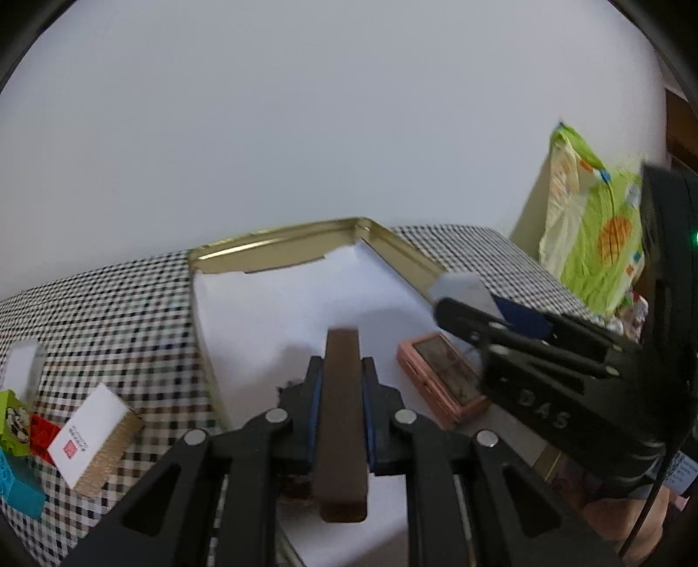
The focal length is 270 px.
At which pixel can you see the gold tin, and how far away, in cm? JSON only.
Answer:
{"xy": [288, 236], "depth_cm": 26.4}

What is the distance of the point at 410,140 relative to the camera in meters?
0.326

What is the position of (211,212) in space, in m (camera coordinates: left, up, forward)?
(0.170, 0.103, 0.301)

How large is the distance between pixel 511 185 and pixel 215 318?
0.565m

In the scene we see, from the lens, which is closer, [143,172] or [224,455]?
[224,455]

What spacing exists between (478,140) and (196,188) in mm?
433

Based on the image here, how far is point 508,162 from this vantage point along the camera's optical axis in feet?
1.310

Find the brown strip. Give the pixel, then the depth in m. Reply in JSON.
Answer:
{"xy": [341, 419], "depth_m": 0.070}

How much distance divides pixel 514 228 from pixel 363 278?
1.566 feet

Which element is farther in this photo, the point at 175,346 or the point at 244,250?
the point at 244,250

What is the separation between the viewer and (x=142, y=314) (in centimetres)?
20.6

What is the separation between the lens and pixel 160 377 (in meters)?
0.161

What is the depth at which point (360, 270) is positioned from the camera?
11.18 inches

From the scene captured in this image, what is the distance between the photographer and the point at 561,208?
0.404 metres

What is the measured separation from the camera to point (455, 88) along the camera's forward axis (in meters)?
0.282

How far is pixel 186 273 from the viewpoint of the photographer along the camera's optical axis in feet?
0.855

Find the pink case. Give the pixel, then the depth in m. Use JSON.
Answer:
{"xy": [443, 377], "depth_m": 0.164}

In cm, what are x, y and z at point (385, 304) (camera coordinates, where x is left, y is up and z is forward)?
(-3.8, -1.0, 24.7)

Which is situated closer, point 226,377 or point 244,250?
point 226,377

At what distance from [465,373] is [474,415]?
3.2 cm

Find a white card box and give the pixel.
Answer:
(87,432)
